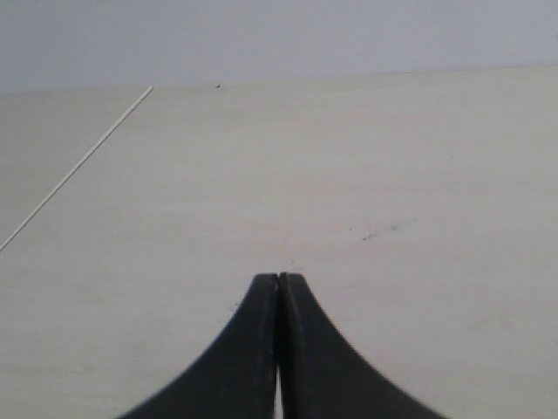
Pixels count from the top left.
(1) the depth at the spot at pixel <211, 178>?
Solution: roughly 47.2 cm
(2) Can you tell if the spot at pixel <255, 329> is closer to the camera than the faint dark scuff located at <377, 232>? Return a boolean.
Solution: true
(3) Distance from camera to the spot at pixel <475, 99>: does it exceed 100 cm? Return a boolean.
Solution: false
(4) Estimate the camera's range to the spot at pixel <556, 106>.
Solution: roughly 50.1 cm
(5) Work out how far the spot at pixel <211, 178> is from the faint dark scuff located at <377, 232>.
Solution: roughly 19.4 cm
